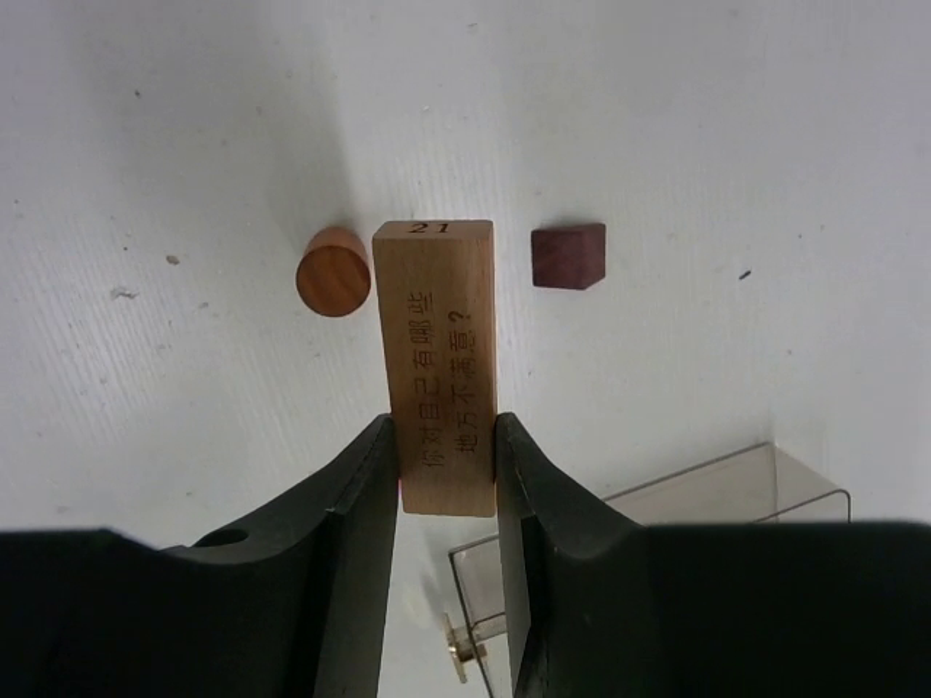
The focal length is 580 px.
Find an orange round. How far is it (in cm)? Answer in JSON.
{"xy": [335, 279], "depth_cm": 22.3}
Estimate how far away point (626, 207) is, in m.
0.30
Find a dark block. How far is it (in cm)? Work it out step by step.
Location: (568, 255)
Opposite edges: (533, 255), (604, 255)
Apparent size = 604 - 533 = 71 px
True size ≈ 3.7 cm
Depth = focal length × true size / apparent size = 580 × 3.7 / 71 = 30.2 cm
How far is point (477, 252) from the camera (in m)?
0.12
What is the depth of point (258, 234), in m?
0.27
